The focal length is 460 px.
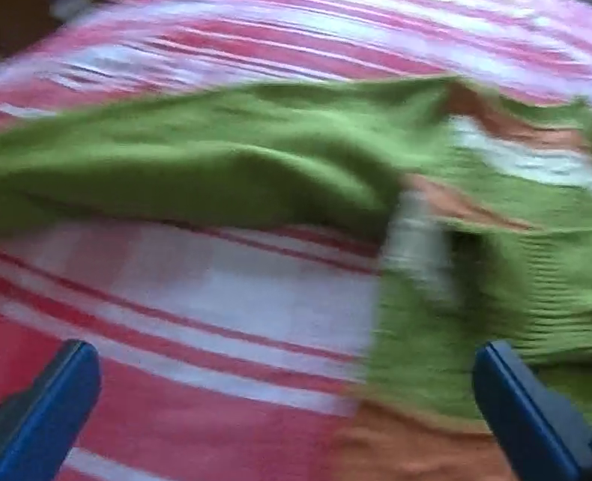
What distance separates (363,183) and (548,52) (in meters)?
0.493

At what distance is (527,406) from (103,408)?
0.127 meters

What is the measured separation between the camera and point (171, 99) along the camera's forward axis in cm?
25.7

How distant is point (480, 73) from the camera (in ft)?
1.321

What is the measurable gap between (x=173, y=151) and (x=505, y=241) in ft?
0.496

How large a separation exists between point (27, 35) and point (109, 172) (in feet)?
5.053

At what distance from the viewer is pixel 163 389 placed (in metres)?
0.146

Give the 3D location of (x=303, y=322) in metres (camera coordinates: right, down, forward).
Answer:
(0.003, 0.031, 0.173)

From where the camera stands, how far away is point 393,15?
507 millimetres

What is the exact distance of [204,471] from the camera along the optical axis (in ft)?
0.423

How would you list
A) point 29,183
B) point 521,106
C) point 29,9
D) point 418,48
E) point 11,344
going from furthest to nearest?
point 29,9 > point 418,48 > point 521,106 > point 29,183 > point 11,344

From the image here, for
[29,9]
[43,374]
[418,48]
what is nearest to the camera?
[43,374]

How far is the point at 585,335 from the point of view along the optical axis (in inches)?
6.51

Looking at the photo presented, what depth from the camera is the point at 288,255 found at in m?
0.195

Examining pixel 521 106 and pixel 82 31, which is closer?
pixel 521 106

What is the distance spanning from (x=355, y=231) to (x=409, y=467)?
10.7 cm

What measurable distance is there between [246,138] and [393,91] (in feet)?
0.428

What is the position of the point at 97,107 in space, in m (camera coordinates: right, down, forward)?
(-0.114, -0.075, 0.237)

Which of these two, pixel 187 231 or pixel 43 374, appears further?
pixel 187 231

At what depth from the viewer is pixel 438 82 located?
312mm

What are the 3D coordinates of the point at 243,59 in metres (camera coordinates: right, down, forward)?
(-0.041, -0.143, 0.342)

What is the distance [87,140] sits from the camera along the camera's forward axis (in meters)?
0.222

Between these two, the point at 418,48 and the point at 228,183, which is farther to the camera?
the point at 418,48
